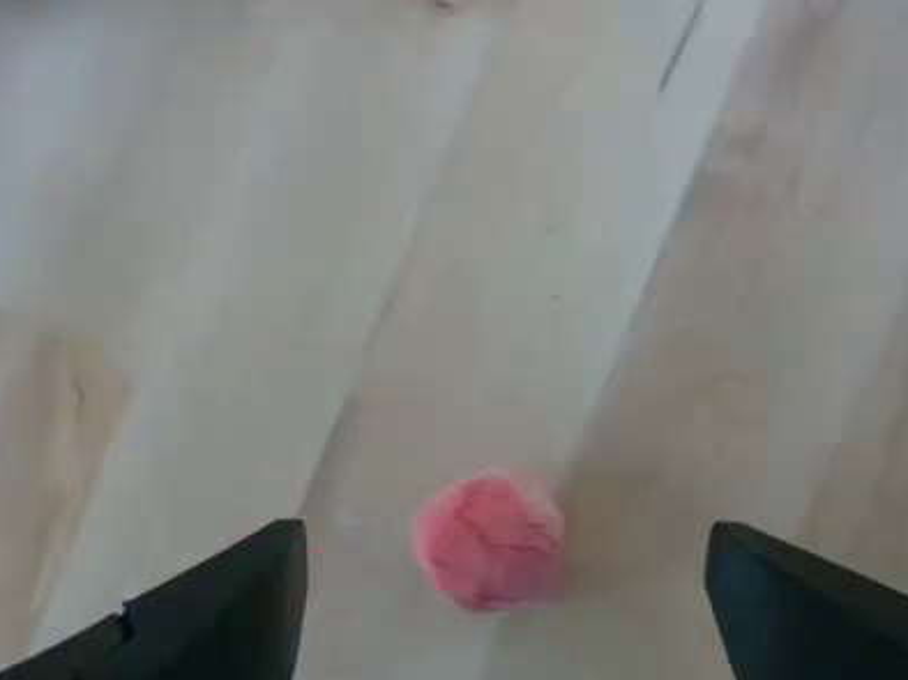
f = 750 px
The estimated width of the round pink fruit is 3 centimeters.
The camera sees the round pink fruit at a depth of 14 centimeters.
